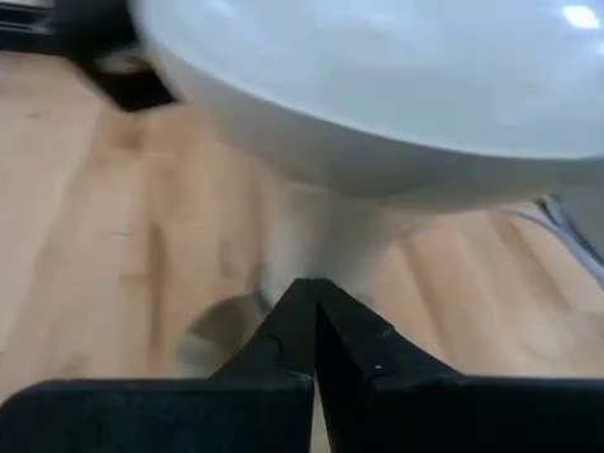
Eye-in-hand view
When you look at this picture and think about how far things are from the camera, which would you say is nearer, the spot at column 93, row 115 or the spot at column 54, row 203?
The spot at column 54, row 203 is nearer.
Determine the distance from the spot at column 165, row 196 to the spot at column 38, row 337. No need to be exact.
Somewhere around 5 inches.
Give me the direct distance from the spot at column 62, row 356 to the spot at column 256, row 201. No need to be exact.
About 6 inches, straight-line.
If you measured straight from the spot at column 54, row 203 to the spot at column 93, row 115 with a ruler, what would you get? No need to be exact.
I get 4 inches.
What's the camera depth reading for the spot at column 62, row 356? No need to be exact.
Maybe 7 inches.
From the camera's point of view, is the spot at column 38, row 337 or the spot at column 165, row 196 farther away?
Farther: the spot at column 165, row 196
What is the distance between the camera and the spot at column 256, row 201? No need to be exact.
Approximately 11 inches.
